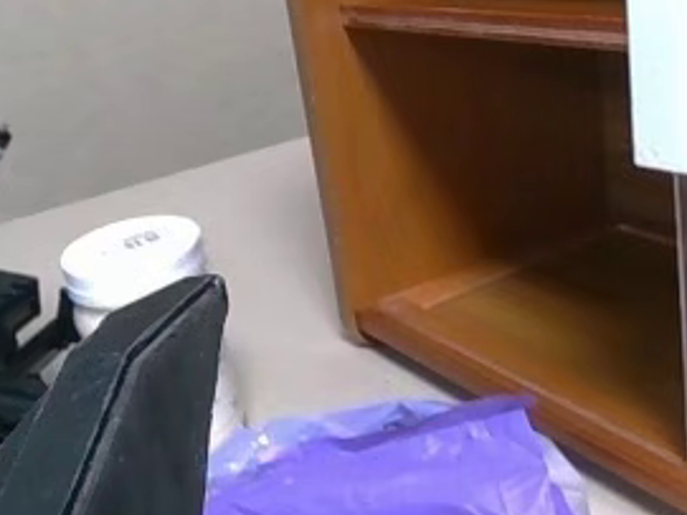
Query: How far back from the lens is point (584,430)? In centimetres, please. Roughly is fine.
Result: About 34 cm.
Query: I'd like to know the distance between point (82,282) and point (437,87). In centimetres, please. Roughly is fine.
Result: About 19 cm.
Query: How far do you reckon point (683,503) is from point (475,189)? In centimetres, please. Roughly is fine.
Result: About 22 cm.
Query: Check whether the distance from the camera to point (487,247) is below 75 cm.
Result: Yes.
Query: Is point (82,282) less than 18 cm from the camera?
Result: No.
